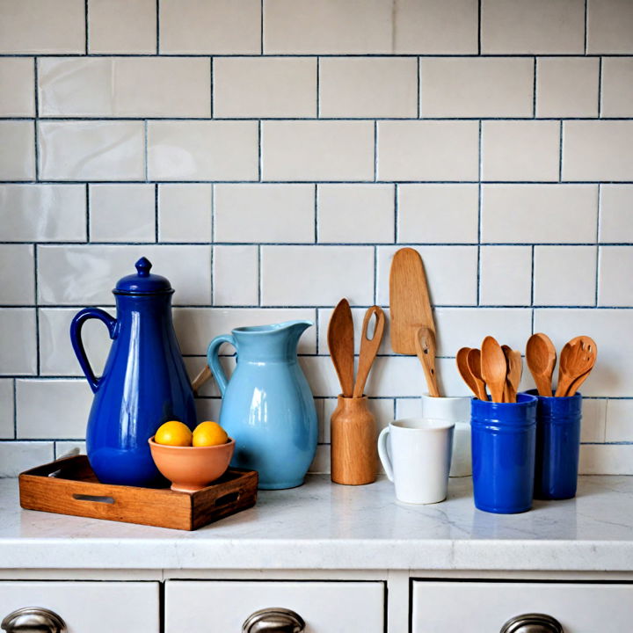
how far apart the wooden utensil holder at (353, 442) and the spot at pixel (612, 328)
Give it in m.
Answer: ~0.48 m
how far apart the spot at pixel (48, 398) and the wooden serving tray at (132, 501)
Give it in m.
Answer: ~0.36 m
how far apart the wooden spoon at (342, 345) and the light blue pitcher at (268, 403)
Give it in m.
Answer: ~0.17 m
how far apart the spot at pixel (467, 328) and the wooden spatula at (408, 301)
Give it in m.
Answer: ~0.11 m
